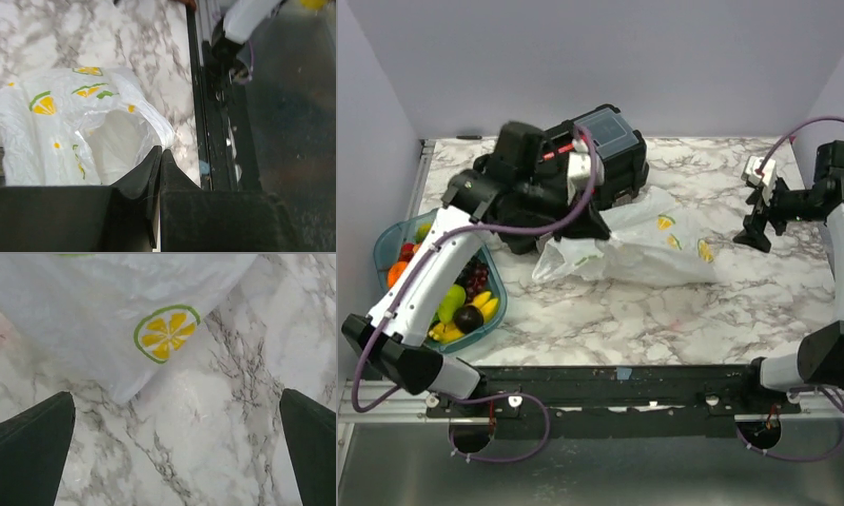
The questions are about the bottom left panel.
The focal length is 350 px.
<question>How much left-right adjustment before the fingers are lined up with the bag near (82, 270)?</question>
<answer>7.0 cm to the left</answer>
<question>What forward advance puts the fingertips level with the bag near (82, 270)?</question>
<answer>12.6 cm</answer>
